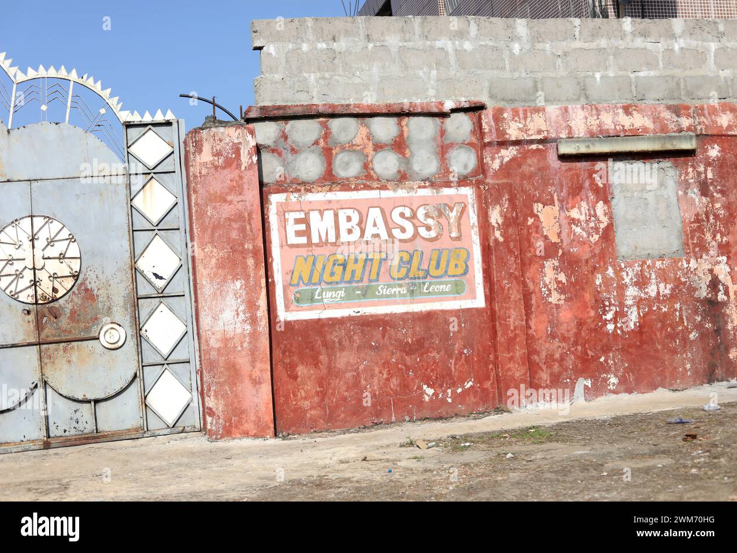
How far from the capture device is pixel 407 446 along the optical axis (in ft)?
19.9

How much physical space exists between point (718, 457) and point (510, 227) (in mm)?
3233

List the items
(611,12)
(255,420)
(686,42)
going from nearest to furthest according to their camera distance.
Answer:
(255,420), (686,42), (611,12)

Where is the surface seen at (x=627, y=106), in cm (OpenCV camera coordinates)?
(261, -172, 757)

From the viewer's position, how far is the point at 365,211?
7020 millimetres

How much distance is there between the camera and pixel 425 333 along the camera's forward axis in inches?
277

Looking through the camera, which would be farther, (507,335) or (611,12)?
(611,12)

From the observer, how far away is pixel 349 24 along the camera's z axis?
23.3 feet

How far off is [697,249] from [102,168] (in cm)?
585

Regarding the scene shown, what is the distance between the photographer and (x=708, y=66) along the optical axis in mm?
7883

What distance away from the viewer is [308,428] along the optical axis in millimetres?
6792

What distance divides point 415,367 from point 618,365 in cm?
202

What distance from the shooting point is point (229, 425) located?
651 centimetres

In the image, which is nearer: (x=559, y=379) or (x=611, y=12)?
(x=559, y=379)

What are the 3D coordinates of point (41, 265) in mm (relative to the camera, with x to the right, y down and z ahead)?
(-2904, -95, 6657)

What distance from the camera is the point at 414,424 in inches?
272

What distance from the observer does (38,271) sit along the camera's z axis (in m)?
6.65

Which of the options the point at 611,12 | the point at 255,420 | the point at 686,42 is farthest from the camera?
the point at 611,12

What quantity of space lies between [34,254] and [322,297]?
102 inches

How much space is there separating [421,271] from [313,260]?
3.37 ft

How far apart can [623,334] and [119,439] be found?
484 centimetres

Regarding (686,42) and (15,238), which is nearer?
(15,238)
